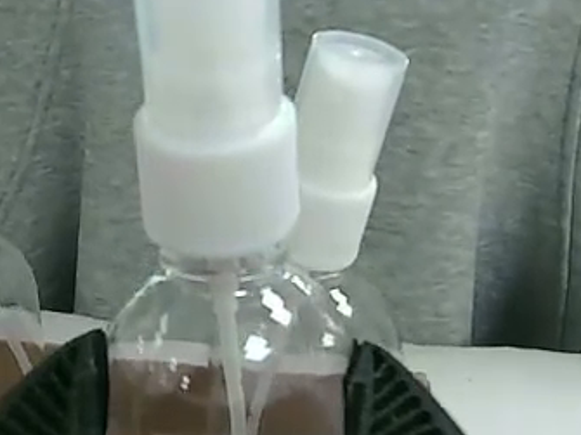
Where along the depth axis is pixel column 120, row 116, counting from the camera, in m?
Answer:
0.332
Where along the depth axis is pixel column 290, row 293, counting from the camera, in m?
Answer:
0.129
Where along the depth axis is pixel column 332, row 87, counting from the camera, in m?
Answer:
0.140
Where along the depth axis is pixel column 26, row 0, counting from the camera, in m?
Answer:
0.333
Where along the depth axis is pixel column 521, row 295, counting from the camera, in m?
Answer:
0.353
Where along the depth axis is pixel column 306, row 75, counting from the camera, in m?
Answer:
0.144
